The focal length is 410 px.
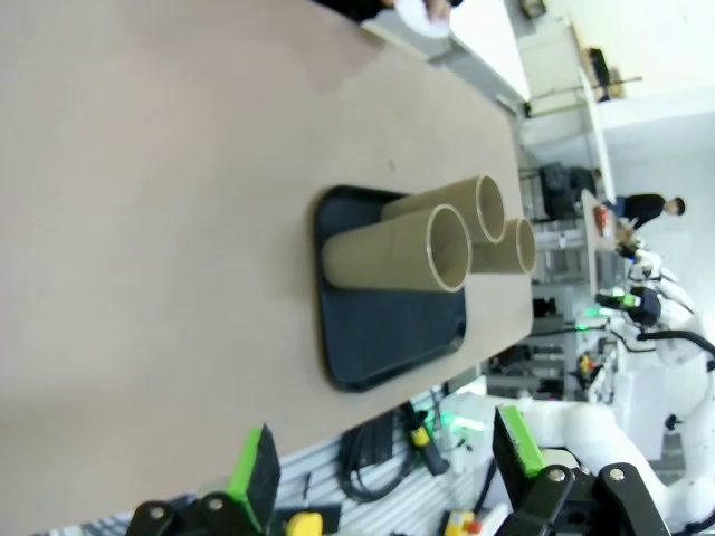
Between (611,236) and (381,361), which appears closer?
(381,361)

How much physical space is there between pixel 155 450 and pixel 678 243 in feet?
16.161

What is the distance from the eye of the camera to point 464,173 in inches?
30.81

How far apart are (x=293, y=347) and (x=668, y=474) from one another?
4.726 metres

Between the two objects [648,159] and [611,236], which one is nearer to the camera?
[611,236]

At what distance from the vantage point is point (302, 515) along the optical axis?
1.897 ft

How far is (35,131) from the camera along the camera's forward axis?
253 millimetres

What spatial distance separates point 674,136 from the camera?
289.2cm

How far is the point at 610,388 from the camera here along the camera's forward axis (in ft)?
7.081

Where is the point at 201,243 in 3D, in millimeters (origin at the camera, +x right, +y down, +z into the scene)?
(-152, -30, 376)

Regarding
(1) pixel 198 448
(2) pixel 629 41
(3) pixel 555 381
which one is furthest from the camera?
(2) pixel 629 41

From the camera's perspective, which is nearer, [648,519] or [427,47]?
[648,519]

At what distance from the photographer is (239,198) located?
1.347 ft

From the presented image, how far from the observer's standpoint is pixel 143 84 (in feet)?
1.082

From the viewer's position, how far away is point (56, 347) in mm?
264

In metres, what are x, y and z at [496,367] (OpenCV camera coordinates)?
(0.903, 0.610, 2.515)

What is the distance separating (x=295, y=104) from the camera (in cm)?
47.4

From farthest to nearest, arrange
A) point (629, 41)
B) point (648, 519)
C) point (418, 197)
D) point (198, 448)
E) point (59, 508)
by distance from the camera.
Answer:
point (629, 41)
point (418, 197)
point (198, 448)
point (59, 508)
point (648, 519)

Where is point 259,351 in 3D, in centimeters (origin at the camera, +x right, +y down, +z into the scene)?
(-10.4, 8.1, 41.6)

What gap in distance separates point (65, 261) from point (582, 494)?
1.192 ft

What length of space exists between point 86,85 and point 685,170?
499.1cm

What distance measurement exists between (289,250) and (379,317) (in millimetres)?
172

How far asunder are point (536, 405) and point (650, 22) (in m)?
4.785
